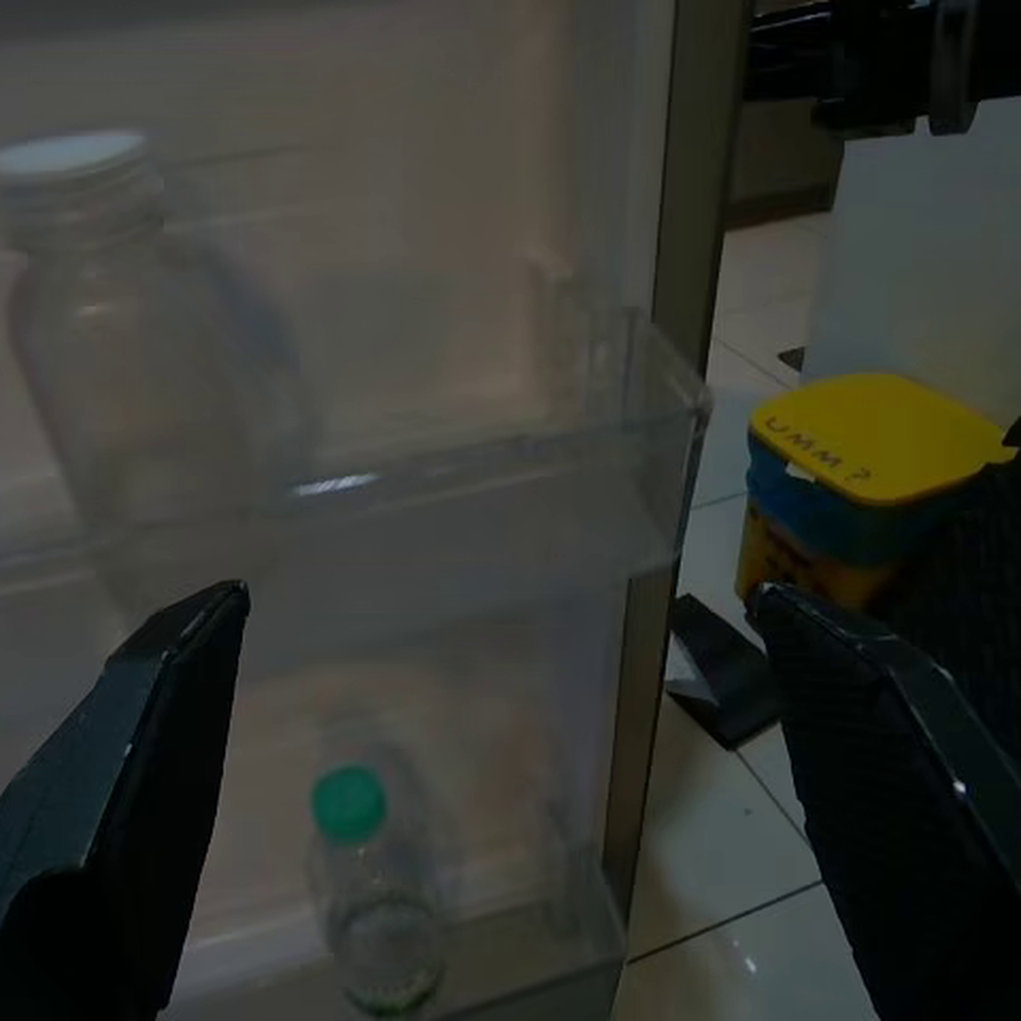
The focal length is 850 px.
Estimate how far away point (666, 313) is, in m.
0.33
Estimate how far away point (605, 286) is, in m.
0.30
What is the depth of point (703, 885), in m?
0.85
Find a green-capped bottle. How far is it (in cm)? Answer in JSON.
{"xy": [354, 894], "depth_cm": 41.8}
